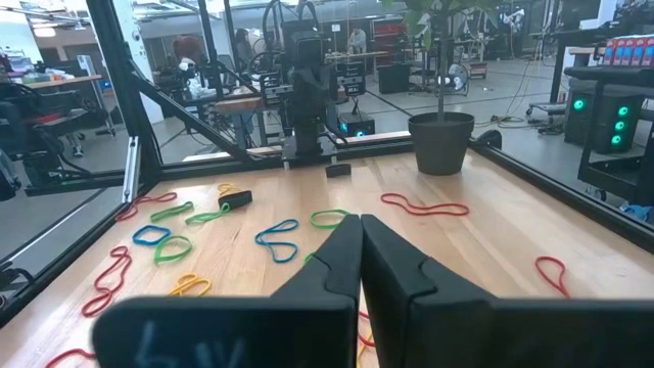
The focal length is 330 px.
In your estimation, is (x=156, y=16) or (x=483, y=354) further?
(x=156, y=16)

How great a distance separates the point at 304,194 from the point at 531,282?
37.6 cm

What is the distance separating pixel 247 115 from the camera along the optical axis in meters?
2.19

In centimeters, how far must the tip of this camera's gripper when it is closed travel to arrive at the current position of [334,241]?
2.2

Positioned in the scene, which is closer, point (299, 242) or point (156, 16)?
point (299, 242)

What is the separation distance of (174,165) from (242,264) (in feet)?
1.51

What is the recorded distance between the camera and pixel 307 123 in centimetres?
72.9

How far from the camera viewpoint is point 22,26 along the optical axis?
370.2cm

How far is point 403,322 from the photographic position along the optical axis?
0.07 meters

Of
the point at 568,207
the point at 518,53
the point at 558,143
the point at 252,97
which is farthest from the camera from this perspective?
the point at 518,53

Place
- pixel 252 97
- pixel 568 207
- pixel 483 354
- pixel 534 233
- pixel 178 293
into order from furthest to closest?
pixel 252 97, pixel 568 207, pixel 534 233, pixel 178 293, pixel 483 354

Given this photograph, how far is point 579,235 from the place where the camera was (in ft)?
1.34

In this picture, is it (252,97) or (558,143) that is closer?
(252,97)

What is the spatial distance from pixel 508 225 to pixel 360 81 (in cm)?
37.4

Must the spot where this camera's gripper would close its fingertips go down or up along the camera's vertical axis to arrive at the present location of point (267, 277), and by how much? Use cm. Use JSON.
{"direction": "down", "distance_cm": 9.4}

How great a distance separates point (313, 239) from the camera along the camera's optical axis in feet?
1.51

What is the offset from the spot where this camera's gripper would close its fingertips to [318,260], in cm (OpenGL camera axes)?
(-1.2, 0.0, 3.1)

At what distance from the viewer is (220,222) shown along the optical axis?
53.8 centimetres

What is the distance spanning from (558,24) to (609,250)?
453.7cm

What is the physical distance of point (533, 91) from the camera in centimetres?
431.8

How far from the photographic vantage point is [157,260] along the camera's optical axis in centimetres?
44.8

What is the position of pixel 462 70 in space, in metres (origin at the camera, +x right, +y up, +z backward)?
(1.800, 1.478, -4.360)

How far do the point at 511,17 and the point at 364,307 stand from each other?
5097 mm

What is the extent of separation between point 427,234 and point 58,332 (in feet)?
1.42

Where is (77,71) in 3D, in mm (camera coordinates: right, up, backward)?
(-3027, 1352, -4005)

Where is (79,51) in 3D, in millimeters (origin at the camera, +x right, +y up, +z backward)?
(-3036, 1606, -4051)

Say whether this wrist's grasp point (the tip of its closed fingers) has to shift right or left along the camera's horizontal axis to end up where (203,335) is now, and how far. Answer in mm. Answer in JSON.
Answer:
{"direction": "left", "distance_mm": 23}
